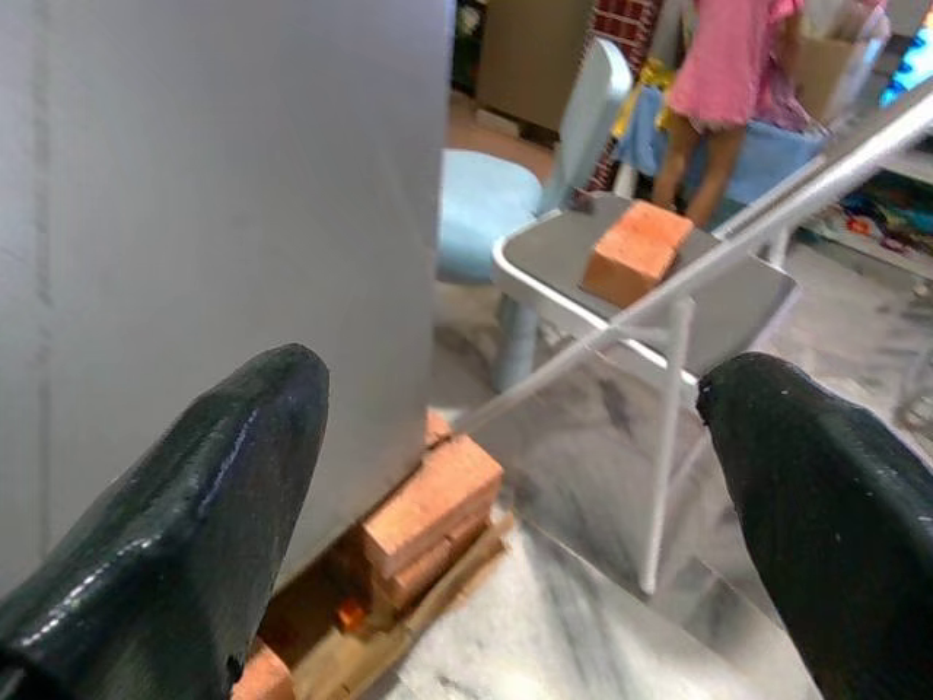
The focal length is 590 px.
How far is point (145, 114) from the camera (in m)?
0.315
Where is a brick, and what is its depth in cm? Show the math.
Location: (458, 477)
Edge pixels: (365, 551), (488, 455)
Size in the image = sqrt((488 - 365)^2 + (551 - 455)^2) = 156 px
True size: about 21.3 cm
Depth = focal length * true size / size in the image = 590 * 21.3 / 156 = 80.6 cm
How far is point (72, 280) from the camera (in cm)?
32.5
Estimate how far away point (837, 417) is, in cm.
7.3
